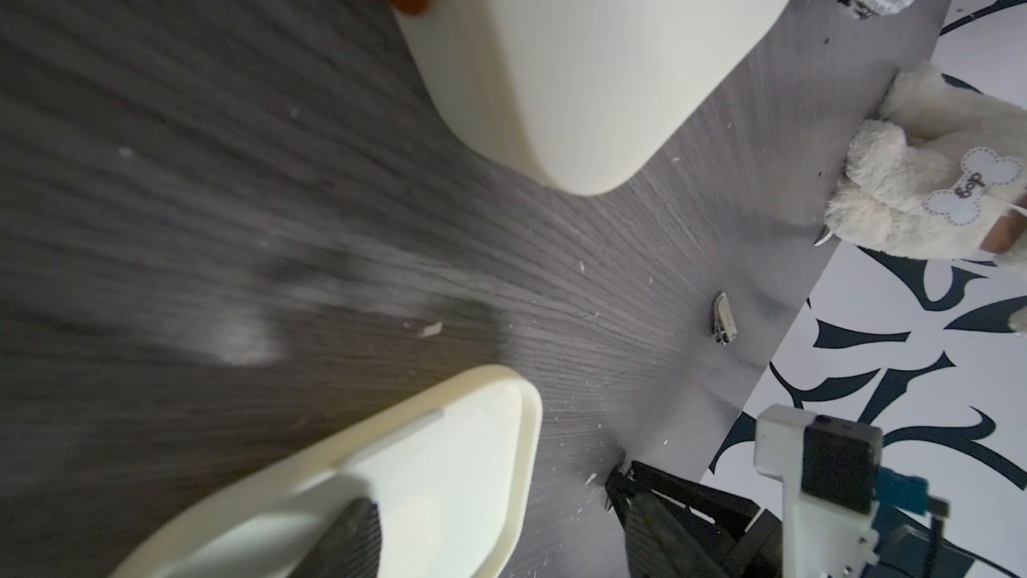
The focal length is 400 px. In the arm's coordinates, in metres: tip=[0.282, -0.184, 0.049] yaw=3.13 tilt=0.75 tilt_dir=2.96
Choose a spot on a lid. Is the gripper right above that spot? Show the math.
Lid: pixel (438, 459)
Going straight down, the gripper lands at: (434, 454)
Error right in the picture ≈ 0.001 m
Error up in the picture ≈ -0.002 m
Picture right, in the arm's axes = (cos(yaw), sin(yaw)) = (cos(3.13), sin(3.13)) = (-1.000, 0.012)
Picture up, in the arm's axes = (-sin(yaw), cos(yaw)) = (-0.012, -1.000)
Move = error right × picture right + error up × picture up = 0.001 × (-1.000, 0.012) + (-0.002) × (-0.012, -1.000) = (-0.001, 0.002) m
Goal = tip + move = (0.282, -0.184) + (-0.001, 0.002) = (0.281, -0.182) m
Distance to move = √((-0.001)² + 0.002²) = 0.002 m
Lined up (within 0.02 m)? 0.002 < 0.02, so yes
